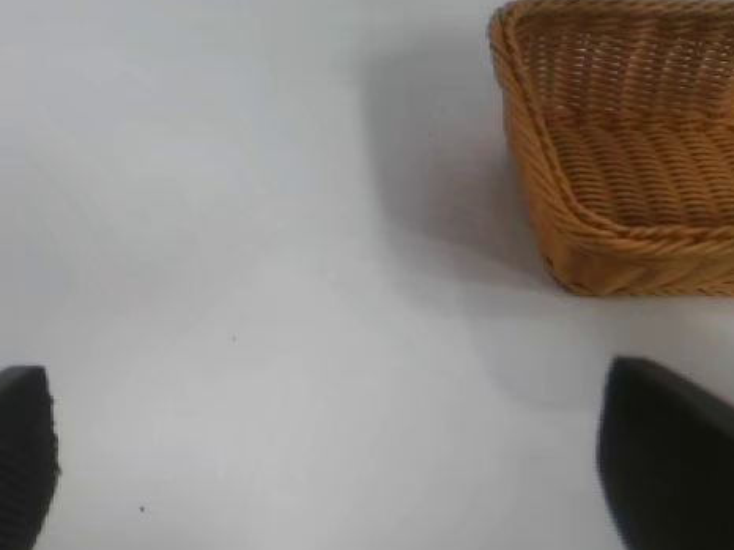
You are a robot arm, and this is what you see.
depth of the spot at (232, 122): 53 cm
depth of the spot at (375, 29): 60 cm
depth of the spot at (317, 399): 41 cm
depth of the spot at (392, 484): 39 cm
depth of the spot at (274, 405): 41 cm
